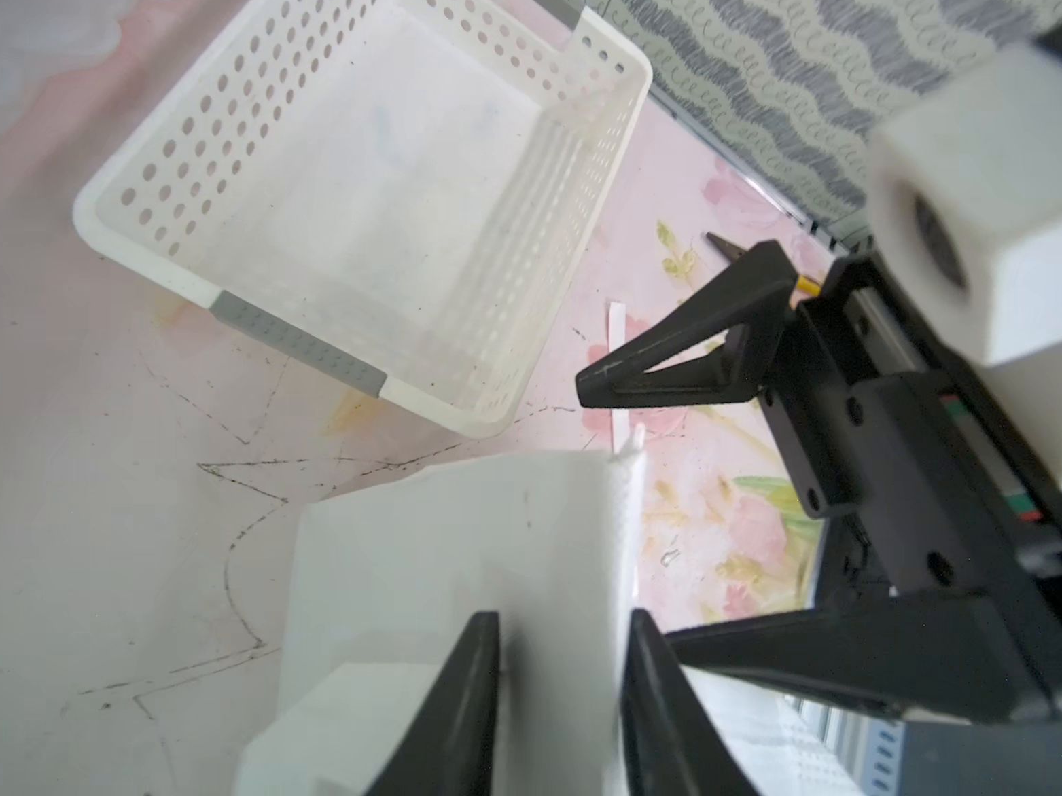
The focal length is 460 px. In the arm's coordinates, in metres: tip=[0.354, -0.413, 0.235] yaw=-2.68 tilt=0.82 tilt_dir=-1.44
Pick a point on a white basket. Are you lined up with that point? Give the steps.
White basket: pixel (357, 186)
Where the gripper would land if lowered straight down: (559, 636)
Gap right in the picture: about -0.080 m
Gap up in the picture: about 0.236 m
Picture right, in the arm's axes = (cos(yaw), sin(yaw)) = (cos(-2.68), sin(-2.68)) = (-0.895, -0.445)
Picture up, in the arm's axes = (-sin(yaw), cos(yaw)) = (0.445, -0.895)
Move = gap right * picture right + gap up * picture up = -0.080 * (-0.895, -0.445) + 0.236 * (0.445, -0.895) = (0.177, -0.176) m
Target = tip + move = (0.354, -0.413) + (0.177, -0.176) = (0.531, -0.589) m
Length of the move = sqrt(0.177^2 + (-0.176)^2) = 0.250 m
Lined up (within 0.02 m)? 0.250 >= 0.02, so no
